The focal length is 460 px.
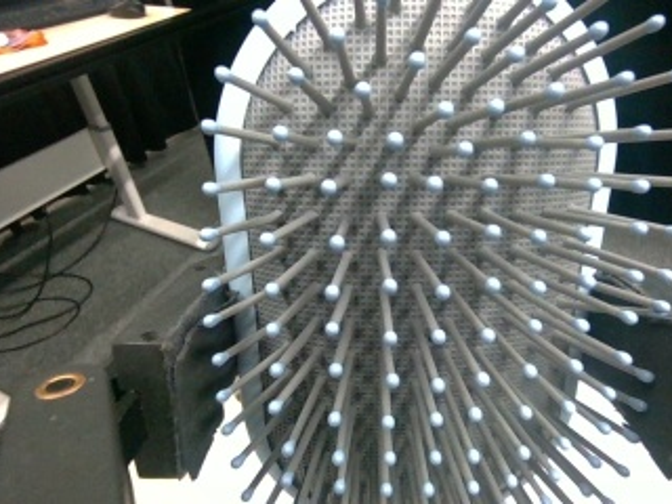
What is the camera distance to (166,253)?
1673 millimetres

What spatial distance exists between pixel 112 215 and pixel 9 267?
0.380 metres

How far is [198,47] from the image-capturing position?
1365mm

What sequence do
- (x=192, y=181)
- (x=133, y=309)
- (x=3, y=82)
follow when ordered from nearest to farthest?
(x=3, y=82), (x=133, y=309), (x=192, y=181)

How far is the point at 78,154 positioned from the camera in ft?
5.249

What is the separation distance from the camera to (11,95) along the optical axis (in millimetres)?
833

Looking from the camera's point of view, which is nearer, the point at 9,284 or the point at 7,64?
the point at 7,64

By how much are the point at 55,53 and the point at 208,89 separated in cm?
56.9

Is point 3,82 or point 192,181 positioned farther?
point 192,181

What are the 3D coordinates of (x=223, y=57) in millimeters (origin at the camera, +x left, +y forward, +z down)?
(327, 1353, -570)

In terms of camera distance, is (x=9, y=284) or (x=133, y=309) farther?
(x=9, y=284)

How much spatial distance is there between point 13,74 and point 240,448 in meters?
0.818

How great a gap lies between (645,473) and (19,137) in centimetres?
179.6

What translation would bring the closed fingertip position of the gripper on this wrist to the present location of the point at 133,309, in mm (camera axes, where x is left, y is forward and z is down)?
(651, 1359, 175)

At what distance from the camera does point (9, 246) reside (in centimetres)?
176.4

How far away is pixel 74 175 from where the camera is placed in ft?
5.280

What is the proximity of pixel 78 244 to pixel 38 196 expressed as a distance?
27.7cm

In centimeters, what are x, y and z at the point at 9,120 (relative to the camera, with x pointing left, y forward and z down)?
(101.2, 147.6, -40.9)

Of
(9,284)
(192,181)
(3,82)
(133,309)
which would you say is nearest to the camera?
(3,82)

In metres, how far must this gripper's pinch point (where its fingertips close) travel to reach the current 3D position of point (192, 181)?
2.054

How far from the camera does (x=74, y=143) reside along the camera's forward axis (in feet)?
5.186

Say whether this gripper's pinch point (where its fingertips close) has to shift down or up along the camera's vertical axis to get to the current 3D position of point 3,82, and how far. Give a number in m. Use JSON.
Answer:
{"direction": "up", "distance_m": 0.298}

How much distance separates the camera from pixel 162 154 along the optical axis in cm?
225.5

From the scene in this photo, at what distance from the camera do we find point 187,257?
5.416 ft

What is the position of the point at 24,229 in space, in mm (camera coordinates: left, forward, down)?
(1210, 1846, -86)

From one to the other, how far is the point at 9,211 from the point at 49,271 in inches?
10.52
